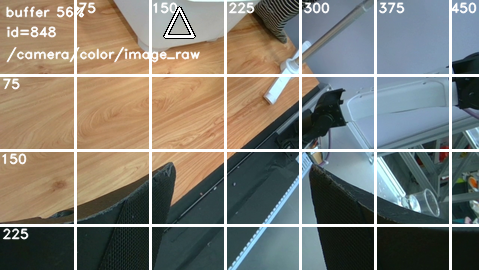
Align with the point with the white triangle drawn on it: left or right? Left
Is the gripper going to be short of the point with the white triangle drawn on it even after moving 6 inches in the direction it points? Yes
